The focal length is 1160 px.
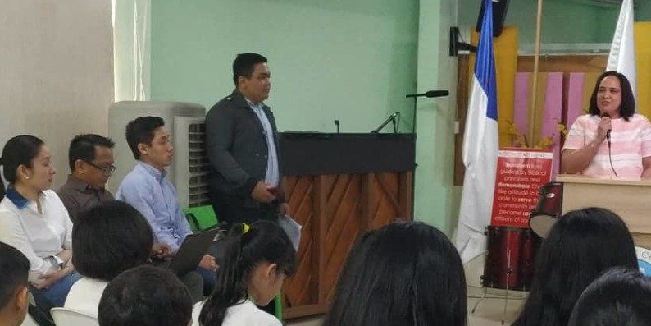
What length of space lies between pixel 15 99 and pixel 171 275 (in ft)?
14.3

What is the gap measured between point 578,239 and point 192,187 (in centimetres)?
400

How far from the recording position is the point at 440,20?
9878 mm

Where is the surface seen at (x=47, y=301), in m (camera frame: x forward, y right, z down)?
(4.70, -1.12, 0.56)

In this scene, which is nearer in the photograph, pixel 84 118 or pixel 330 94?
pixel 84 118

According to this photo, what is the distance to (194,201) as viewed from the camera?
6.35 metres

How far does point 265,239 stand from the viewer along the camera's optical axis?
316cm

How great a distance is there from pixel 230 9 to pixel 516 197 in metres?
2.41

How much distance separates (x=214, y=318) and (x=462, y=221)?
218 inches

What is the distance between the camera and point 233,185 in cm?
605

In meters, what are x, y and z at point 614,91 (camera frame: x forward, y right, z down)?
(6.11, 1.52, -0.37)

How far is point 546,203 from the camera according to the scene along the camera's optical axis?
6902 millimetres

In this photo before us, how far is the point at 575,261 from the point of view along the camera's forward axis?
2512 millimetres

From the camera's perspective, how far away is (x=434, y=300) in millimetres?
1932

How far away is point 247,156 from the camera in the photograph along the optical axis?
6.08 meters

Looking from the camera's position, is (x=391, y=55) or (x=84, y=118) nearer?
(x=84, y=118)

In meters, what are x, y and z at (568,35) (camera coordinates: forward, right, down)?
(12.13, 2.53, -1.31)

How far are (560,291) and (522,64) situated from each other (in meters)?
7.93

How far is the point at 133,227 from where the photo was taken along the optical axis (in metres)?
3.47

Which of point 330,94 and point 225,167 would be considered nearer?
point 225,167

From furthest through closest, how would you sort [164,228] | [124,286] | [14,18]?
[14,18] → [164,228] → [124,286]

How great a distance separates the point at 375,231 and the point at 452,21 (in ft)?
26.8

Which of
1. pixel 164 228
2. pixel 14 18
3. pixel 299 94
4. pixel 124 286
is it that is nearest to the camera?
pixel 124 286
